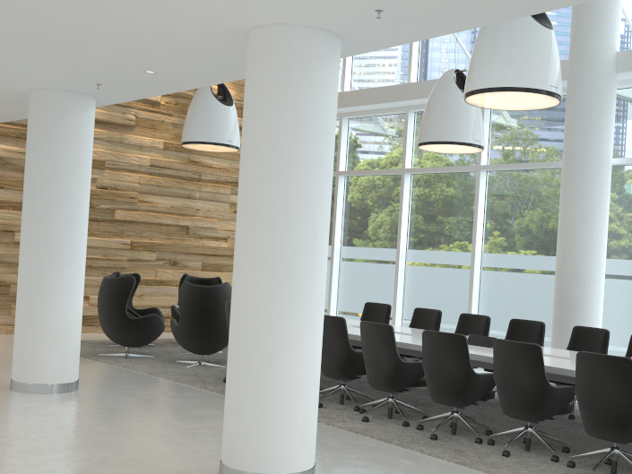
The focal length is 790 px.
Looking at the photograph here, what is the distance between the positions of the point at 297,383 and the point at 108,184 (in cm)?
958

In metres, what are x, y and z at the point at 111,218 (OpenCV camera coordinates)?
(-3.57, -0.33, 14.10)

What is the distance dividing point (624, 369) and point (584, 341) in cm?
314

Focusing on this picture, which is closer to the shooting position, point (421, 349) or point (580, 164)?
point (421, 349)

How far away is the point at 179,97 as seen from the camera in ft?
48.9

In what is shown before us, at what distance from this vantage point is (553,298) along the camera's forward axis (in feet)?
35.6

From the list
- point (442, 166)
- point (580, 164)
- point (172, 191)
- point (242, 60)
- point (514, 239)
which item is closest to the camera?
point (242, 60)

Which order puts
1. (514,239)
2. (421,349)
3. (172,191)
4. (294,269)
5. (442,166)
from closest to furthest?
(294,269), (421,349), (514,239), (442,166), (172,191)

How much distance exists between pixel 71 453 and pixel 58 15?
3132mm

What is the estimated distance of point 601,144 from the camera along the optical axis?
34.4 ft

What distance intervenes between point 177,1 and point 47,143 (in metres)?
3.70

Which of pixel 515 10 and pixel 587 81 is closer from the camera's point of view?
pixel 515 10

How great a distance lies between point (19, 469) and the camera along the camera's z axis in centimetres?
544

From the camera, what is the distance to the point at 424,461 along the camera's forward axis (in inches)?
244

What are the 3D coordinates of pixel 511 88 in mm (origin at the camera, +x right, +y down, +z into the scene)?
(1675, -1274, 6786)

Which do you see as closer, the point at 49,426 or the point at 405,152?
the point at 49,426

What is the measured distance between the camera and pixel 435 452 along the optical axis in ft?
21.3

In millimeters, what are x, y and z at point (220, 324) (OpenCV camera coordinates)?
(-1257, 1156, 10471)

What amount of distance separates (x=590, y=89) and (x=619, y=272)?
258cm

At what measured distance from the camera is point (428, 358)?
7.13 m

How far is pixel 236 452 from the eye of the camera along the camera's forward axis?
5.34 m

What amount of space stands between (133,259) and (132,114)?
102 inches

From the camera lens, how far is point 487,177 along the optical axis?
12.8 m
